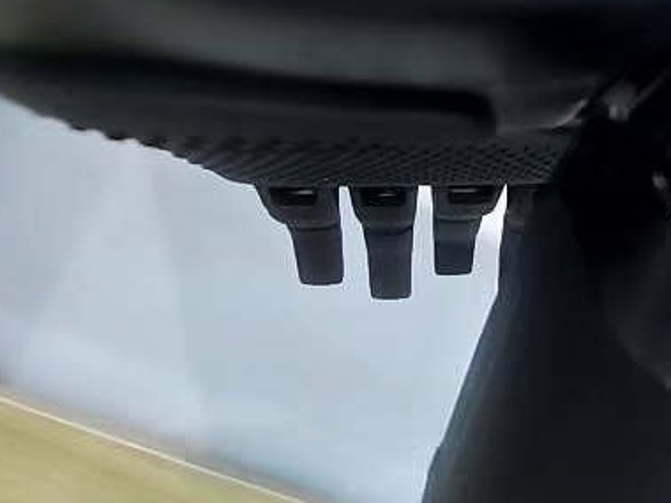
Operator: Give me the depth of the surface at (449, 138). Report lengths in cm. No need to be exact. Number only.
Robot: 7
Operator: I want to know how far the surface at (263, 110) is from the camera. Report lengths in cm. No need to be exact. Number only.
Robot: 6
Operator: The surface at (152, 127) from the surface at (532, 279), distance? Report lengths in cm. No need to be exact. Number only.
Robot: 5
